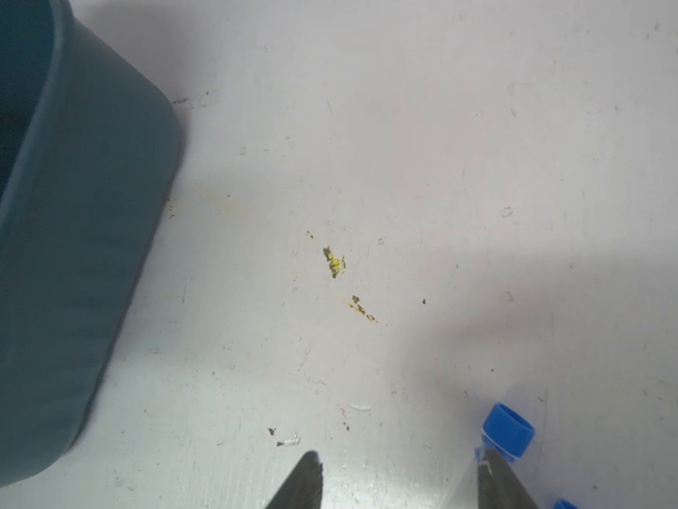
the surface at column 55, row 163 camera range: 0.15 metres
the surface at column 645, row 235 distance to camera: 0.11 metres
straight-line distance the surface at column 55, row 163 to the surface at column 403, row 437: 0.18 metres
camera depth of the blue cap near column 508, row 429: 0.11 metres
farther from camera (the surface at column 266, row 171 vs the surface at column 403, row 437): the surface at column 266, row 171
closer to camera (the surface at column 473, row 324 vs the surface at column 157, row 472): the surface at column 473, row 324
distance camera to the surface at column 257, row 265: 0.17 metres
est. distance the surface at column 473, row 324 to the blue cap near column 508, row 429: 0.04 metres
